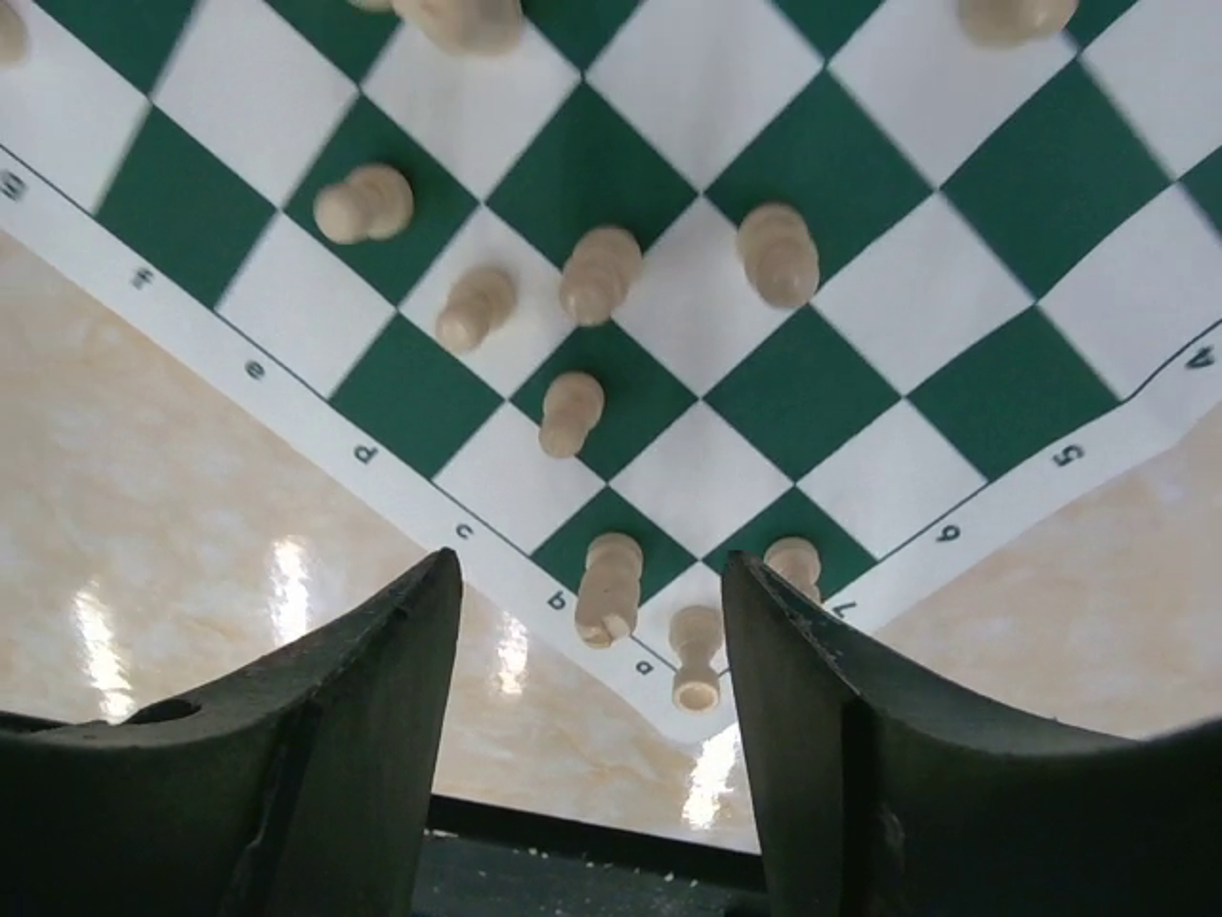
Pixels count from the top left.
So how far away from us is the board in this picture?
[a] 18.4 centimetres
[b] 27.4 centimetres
[a]
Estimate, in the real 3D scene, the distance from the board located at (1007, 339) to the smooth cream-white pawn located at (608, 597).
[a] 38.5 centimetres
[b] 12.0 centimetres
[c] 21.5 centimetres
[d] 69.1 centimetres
[b]
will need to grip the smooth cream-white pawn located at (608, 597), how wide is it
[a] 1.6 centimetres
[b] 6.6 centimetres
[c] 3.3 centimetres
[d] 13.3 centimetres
[a]
